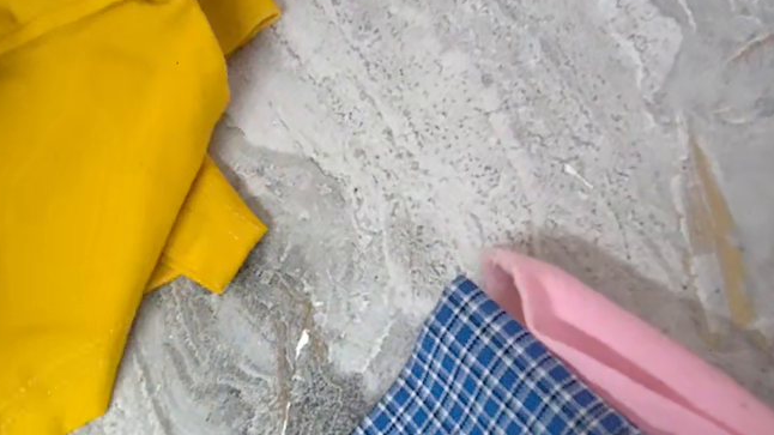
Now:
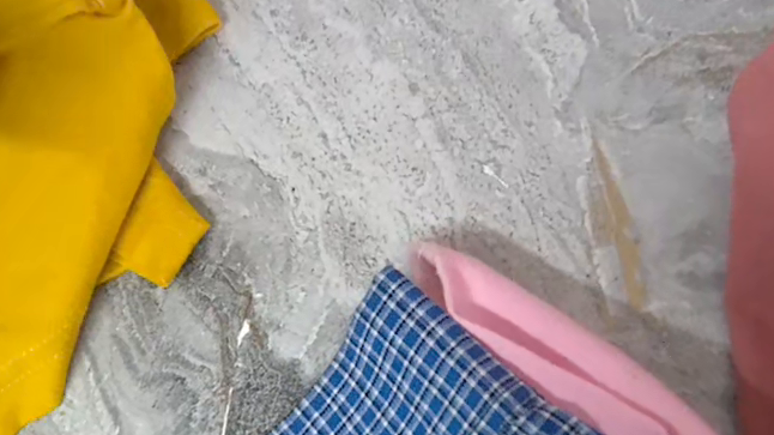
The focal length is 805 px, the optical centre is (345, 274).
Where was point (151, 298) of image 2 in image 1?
[205, 305]
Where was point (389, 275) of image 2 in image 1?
[462, 285]
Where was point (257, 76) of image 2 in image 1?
[317, 69]
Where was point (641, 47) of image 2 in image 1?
[745, 31]
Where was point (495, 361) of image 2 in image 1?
[581, 384]
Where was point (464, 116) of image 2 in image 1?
[542, 110]
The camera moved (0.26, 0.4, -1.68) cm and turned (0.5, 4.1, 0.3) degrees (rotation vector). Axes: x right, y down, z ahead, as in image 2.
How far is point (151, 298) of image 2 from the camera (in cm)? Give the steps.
In image 1: (205, 305)
Lens distortion: small
With the camera's turn undone = (205, 305) rotated by (-0.5, -4.1, -0.3) degrees = (145, 313)
Disparity in y = 313 - 298 = 15 px
Pixels from centre = 313 - 274 = 39 px
Depth = (focal length · move down - pixels from centre · move ahead) / disparity = (805 · 0.4 - 39 · (-1.68)) / 15 = (322 - (-65.52)) / 15 = 387.52 / 15 = 25.8 cm
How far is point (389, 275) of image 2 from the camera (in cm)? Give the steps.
In image 1: (462, 285)
Lens distortion: small
With the camera's turn undone = (462, 285) rotated by (-0.5, -4.1, -0.3) degrees = (404, 291)
Disparity in y = 291 - 275 = 16 px
Pixels from centre = 291 - 274 = 17 px
Depth = (focal length · move down - pixels from centre · move ahead) / disparity = (805 · 0.4 - 17 · (-1.68)) / 16 = (322 - (-28.56)) / 16 = 350.56 / 16 = 21.9 cm
